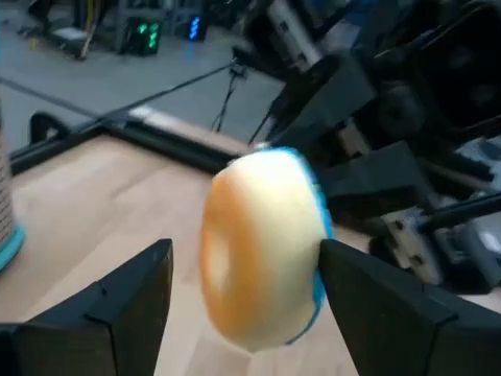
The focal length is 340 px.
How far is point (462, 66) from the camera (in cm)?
14.0
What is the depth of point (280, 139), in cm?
14.8
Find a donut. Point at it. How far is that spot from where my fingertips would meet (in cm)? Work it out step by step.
Where the fingertips would meet: at (246, 250), depth ≈ 11.0 cm
Donut: at (265, 245), depth ≈ 10.5 cm
Forward = object depth - fingertip depth = 10.5 - 11.0 = -0.5 cm
Right of the fingertips ≈ 0.6 cm
Down from the fingertips ≈ -0.2 cm
Total distance = √(forward² + right² + down²) = √((-0.5)² + 0.6² + (-0.2)²) = 0.8 cm
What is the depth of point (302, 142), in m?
0.149
